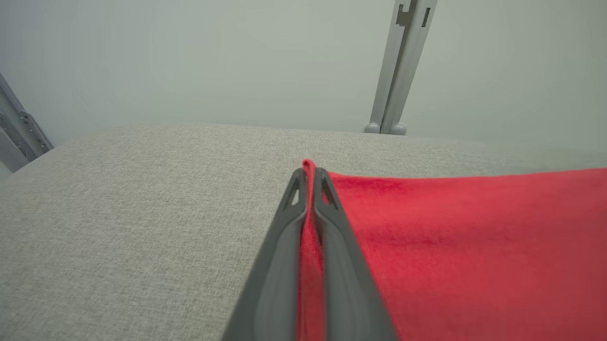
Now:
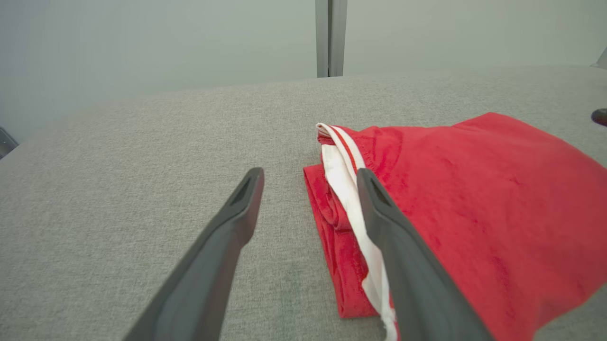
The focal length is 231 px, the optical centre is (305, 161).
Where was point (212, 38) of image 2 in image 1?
[264, 61]
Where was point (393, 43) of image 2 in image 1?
[468, 94]
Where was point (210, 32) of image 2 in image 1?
[264, 55]
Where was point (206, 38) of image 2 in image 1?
[259, 60]
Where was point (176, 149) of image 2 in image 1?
[209, 252]
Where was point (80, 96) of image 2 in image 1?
[114, 99]
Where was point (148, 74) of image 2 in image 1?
[189, 88]
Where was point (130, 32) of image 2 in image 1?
[178, 42]
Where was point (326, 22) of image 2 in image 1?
[397, 61]
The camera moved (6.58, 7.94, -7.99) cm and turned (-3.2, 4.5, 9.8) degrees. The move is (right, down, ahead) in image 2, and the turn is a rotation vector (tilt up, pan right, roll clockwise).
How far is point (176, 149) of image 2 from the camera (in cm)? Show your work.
Match in image 1: (209, 252)
Lens distortion: small
With the camera's turn undone = (209, 252) rotated by (3.2, -4.5, -9.8) degrees = (206, 257)
Parallax in y = 257 − 149 = 108 px
Pixels from centre = 257 − 161 = 96 px
Depth = (focal length × move down − pixels from centre × move ahead) ÷ parallax = (231 × 7.94 − 96 × (-7.99)) ÷ 108 = (1834.14 − (-767.04)) ÷ 108 = 2601.18 ÷ 108 = 24.1 cm
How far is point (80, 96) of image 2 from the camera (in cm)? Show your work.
Match in image 1: (114, 99)
Lens distortion: too large to triangulate
Estimated depth ≈ 61.2 cm
